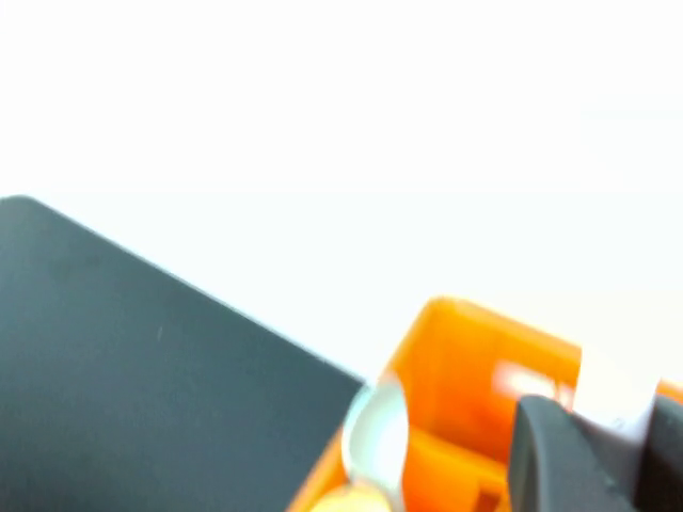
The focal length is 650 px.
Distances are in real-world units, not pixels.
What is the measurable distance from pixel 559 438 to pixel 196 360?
380 mm

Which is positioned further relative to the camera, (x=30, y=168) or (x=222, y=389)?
(x=30, y=168)

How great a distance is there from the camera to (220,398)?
0.429 meters

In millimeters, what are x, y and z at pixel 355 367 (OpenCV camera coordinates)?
(11, 67, 441)

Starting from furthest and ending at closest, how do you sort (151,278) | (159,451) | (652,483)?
(151,278)
(159,451)
(652,483)

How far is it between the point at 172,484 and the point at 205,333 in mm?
114

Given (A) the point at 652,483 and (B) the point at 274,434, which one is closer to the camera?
(A) the point at 652,483

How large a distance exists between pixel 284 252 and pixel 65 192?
24.1cm

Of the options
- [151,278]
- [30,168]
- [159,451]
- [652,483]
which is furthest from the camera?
[30,168]

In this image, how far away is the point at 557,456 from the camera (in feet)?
0.304

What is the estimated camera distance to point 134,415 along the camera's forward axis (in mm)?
423

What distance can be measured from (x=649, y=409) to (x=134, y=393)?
0.382 metres

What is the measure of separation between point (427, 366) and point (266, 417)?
4.76 inches

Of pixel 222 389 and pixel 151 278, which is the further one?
pixel 151 278

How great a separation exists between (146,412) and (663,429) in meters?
0.370

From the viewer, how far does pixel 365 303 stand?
0.445m

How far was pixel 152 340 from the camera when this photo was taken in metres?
0.464

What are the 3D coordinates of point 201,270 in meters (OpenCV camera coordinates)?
(-0.109, 0.000, 0.509)

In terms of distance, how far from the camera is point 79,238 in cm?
54.2

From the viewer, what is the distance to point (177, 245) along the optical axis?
51.3 cm

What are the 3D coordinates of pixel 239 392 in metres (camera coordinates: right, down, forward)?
(-0.067, 0.081, 0.432)

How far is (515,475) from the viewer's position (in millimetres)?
113

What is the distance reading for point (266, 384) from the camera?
1.429ft
